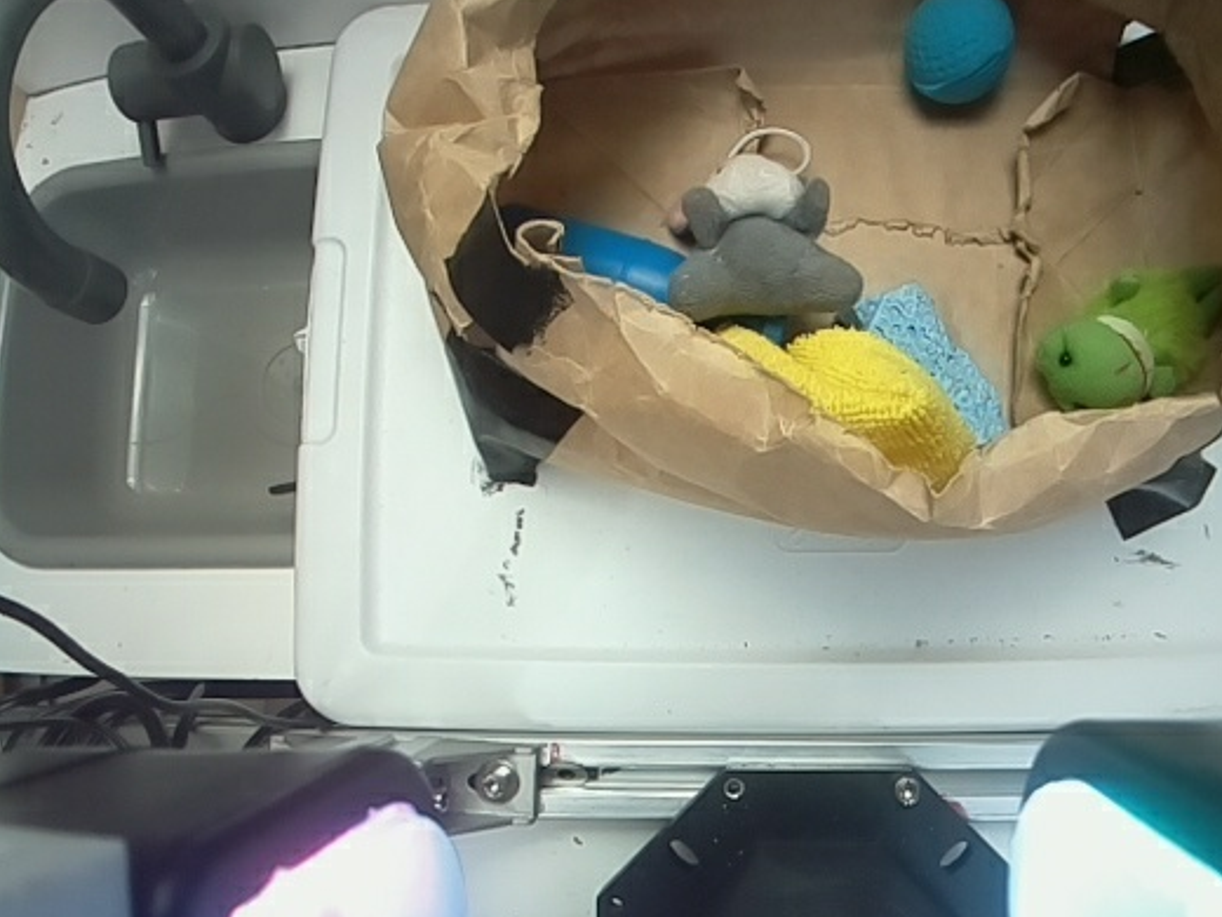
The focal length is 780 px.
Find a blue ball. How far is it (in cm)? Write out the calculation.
Position in the image: (959, 45)
Endpoints: (903, 47), (1014, 47)
Span in pixels = 1014 - 903 = 111 px
True span ≈ 3.9 cm
Distance = focal length × true span / span in pixels = 780 × 3.9 / 111 = 27.4 cm
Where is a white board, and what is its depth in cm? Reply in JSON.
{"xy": [814, 619], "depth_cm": 27.9}
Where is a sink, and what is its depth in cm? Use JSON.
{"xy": [144, 367], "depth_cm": 36.9}
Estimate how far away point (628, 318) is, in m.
0.17
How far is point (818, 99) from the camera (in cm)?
29.6
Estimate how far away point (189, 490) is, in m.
0.36
